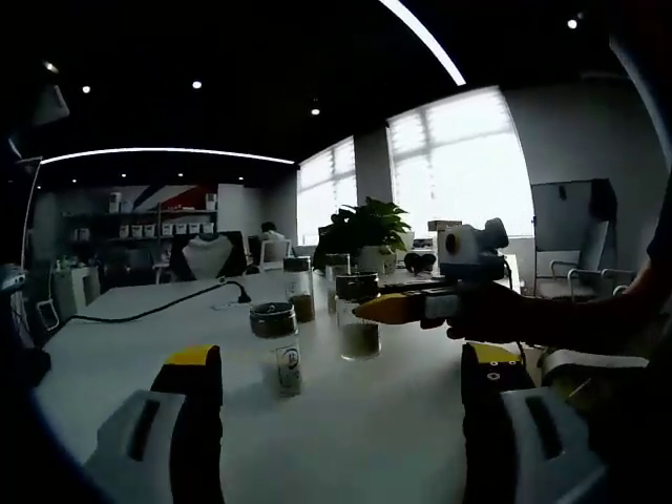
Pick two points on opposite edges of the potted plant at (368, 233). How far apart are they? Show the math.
Actual size ~ 41.1 cm
Edge pixels: (321, 233), (398, 234)
Apparent size = sqrt((398 - 321)**2 + (234 - 233)**2) = 77 px
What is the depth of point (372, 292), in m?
0.21
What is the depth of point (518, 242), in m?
1.65
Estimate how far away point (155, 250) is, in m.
3.30
